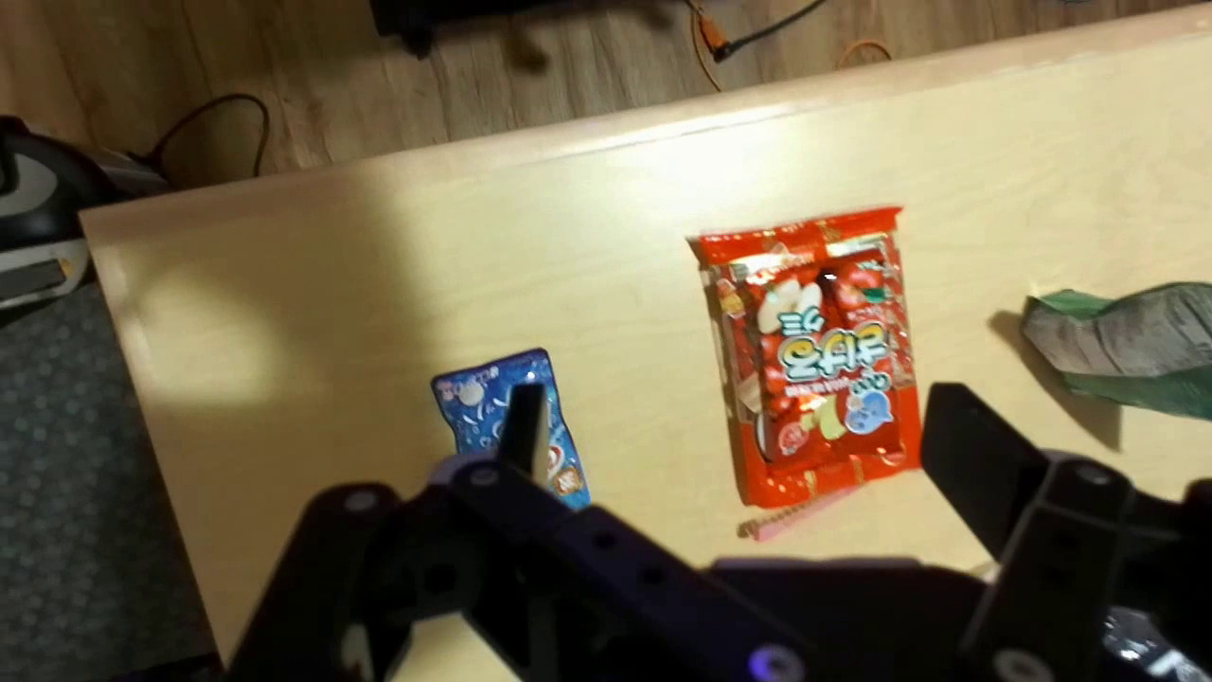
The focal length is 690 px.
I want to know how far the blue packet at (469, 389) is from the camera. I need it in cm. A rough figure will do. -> 48 centimetres
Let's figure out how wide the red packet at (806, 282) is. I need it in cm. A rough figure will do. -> 13 centimetres
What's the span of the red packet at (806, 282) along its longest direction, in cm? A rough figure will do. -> 20 centimetres
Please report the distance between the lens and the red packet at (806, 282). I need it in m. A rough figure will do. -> 0.48 metres
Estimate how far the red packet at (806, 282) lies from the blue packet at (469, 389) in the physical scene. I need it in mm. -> 245 millimetres
